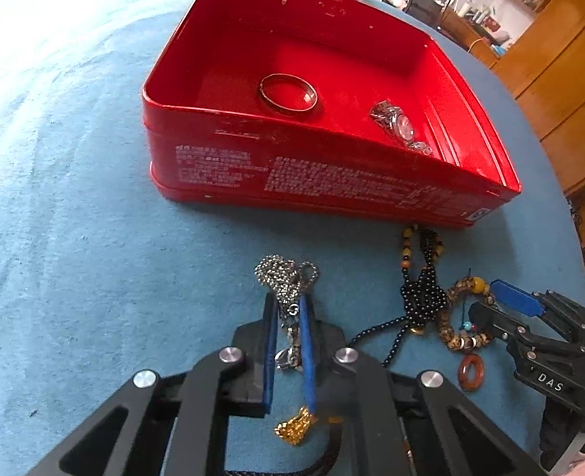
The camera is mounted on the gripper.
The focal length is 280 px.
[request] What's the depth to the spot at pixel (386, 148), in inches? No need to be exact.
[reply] Roughly 4 in.
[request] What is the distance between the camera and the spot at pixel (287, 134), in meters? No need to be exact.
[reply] Roughly 0.10 m.
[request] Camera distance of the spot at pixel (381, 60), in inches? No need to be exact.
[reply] Roughly 11 in.
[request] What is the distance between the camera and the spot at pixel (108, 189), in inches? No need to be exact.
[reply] Roughly 5 in.
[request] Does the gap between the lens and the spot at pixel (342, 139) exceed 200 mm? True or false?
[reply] False.
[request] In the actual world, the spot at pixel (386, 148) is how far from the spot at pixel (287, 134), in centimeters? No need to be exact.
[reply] Roughly 4 cm.
